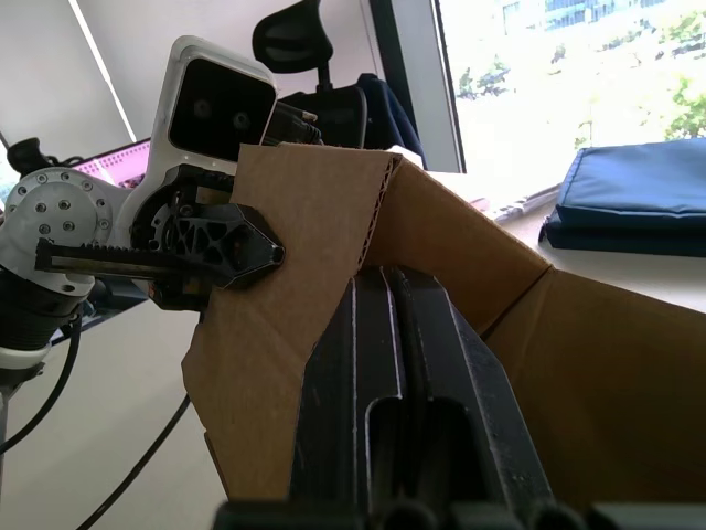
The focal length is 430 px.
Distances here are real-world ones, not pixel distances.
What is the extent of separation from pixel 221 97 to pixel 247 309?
100 millimetres

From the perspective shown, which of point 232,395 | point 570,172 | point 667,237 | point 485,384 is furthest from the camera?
point 570,172

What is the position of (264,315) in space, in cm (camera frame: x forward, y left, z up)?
(12.7, 2.7, -1.4)

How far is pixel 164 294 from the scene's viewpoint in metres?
0.177

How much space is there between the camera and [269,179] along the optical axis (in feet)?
0.443

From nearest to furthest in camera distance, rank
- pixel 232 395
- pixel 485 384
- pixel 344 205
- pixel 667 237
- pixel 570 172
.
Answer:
pixel 485 384 < pixel 344 205 < pixel 232 395 < pixel 667 237 < pixel 570 172

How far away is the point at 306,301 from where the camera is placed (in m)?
0.110

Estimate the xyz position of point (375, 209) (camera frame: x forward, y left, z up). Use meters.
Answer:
(0.090, -0.004, 0.012)

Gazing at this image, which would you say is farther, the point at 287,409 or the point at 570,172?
the point at 570,172

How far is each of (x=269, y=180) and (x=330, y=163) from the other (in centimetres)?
3.6

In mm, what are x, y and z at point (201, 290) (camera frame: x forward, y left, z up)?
(176, 64, -10)

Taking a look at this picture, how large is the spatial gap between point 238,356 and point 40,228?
0.162 m

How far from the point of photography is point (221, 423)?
0.143 metres

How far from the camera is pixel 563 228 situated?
46.3cm

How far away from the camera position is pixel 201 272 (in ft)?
0.514

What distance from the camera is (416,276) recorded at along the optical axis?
0.095 metres

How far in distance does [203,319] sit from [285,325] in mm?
72

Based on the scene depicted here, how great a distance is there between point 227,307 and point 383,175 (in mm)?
86

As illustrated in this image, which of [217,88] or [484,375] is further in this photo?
[217,88]

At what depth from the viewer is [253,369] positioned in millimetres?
129

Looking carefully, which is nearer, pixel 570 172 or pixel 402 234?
pixel 402 234

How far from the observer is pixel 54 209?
0.734 feet

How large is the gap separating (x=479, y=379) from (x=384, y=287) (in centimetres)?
3.0
